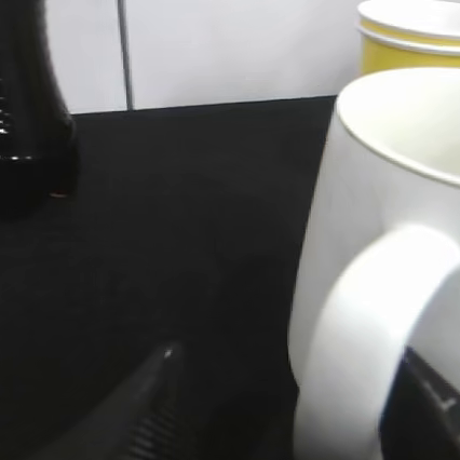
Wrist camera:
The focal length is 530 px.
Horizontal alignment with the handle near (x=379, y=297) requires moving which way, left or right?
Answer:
right
